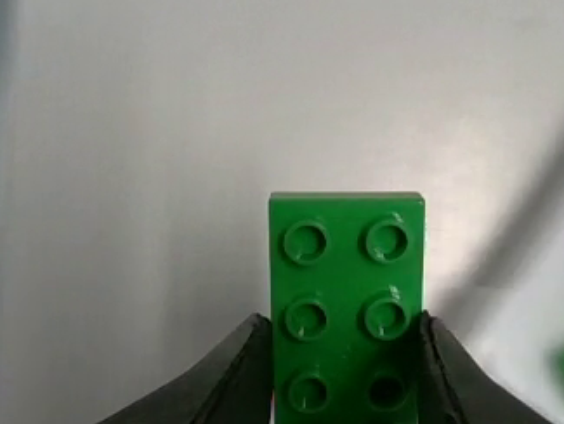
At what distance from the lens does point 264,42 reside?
0.885 ft

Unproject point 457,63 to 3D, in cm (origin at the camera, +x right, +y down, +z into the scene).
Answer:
(7.0, -5.9, 26.8)

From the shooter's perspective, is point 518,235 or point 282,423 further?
point 518,235

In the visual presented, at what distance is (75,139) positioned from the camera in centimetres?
26.7

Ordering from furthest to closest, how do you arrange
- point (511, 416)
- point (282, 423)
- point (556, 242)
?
point (556, 242) > point (282, 423) > point (511, 416)

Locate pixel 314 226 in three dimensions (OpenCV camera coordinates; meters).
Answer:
(0.007, 0.003, 0.136)

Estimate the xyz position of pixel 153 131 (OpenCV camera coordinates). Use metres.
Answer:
(-0.047, -0.030, 0.267)

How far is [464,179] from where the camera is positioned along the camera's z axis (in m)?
0.27

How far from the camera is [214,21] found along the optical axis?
27.0 cm

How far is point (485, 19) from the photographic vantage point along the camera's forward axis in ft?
0.89

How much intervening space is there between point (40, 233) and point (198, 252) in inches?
2.28

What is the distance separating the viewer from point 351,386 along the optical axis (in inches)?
5.49

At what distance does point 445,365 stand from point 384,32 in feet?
0.62

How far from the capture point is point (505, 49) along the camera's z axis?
0.27 m

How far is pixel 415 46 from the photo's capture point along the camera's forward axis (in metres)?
0.27

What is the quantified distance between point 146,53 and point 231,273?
89mm

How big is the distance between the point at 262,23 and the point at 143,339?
0.13 metres

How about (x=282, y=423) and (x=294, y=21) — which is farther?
(x=294, y=21)

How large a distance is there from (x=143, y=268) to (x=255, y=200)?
4.9cm

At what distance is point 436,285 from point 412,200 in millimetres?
135

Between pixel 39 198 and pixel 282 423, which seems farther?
pixel 39 198

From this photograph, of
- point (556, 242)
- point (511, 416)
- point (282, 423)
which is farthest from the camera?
point (556, 242)

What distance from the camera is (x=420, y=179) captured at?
10.43 inches
